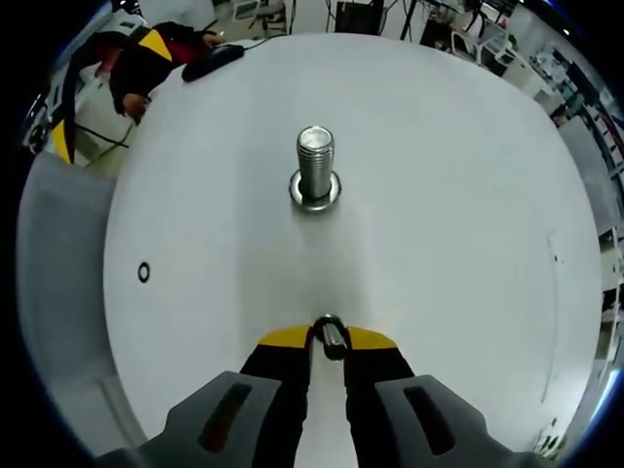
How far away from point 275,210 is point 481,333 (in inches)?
8.24

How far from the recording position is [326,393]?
119mm

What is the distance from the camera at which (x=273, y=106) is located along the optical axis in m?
0.182

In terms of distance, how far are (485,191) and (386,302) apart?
0.529ft

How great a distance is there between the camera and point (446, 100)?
7.83 inches

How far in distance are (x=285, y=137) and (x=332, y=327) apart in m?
0.160

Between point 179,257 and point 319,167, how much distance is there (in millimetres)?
132

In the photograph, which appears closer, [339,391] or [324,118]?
[339,391]

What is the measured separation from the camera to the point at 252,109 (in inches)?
7.14

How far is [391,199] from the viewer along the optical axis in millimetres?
157

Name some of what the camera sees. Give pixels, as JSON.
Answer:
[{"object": "small bolt", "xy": [331, 334]}]

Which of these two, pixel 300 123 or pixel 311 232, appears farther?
pixel 300 123

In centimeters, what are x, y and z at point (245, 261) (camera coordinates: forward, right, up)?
(14.3, -5.4, -1.7)

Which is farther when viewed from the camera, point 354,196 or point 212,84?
point 212,84

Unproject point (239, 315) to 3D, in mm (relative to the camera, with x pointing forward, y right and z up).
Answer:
(133, -57, -55)

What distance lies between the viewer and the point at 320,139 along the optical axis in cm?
9.1

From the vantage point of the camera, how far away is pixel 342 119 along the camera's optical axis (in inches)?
6.99

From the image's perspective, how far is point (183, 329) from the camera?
0.421 feet
